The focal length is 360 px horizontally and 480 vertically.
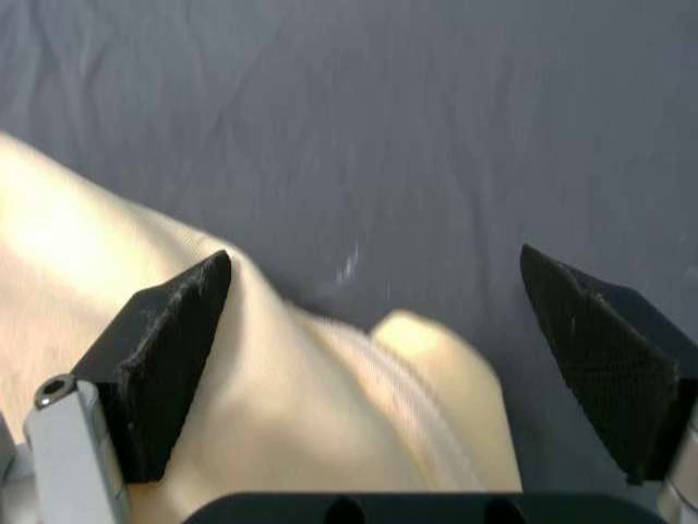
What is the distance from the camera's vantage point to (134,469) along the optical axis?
0.250 ft

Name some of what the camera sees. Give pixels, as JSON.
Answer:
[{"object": "cream garment", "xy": [327, 437]}]

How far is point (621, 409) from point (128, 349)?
0.377ft

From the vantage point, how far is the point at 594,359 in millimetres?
91

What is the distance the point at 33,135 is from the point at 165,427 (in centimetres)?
25.8

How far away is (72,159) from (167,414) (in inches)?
8.67

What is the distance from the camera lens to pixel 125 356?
7.9 cm

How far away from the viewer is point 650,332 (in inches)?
3.09

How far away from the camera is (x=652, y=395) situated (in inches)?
2.94

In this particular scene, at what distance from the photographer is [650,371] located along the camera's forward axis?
0.07 m

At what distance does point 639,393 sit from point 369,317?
11.1cm

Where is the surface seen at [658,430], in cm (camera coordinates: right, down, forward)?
(6.6, 2.7, 7.4)

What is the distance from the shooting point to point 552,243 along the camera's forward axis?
0.16 meters

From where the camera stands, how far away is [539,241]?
164mm

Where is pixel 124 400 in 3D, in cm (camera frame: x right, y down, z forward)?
(-4.6, 2.1, 7.3)
